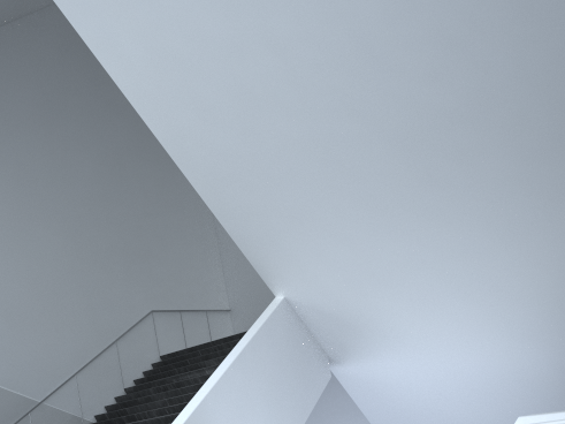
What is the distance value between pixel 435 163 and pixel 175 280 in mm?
13679

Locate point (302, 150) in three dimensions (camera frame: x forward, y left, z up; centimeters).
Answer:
(1386, -26, 82)

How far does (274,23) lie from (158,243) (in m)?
13.9

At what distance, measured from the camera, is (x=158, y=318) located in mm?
24372

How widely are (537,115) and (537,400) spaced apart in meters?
7.08

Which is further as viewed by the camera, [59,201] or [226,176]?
[59,201]

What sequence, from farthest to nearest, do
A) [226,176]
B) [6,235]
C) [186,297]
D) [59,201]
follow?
[186,297] > [59,201] > [6,235] > [226,176]

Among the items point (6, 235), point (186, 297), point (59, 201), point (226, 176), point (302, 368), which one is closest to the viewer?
point (226, 176)

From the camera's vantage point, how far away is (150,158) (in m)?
25.8

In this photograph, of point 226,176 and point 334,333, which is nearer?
point 226,176

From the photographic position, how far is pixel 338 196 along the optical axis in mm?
14399

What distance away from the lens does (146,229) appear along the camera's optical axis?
24931mm

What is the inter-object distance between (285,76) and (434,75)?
2.08 meters

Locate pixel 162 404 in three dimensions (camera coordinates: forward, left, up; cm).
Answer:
(1981, 236, -379)

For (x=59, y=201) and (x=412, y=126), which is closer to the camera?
(x=412, y=126)

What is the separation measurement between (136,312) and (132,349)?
93 cm

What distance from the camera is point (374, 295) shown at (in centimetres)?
1638

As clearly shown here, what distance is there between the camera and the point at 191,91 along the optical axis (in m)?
14.0

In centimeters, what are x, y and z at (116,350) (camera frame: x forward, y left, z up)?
(2276, 374, -313)

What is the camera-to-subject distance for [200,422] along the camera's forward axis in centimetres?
1404

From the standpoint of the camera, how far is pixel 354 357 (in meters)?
18.8

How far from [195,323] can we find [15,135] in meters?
6.79

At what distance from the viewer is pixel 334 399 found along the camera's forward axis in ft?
79.8
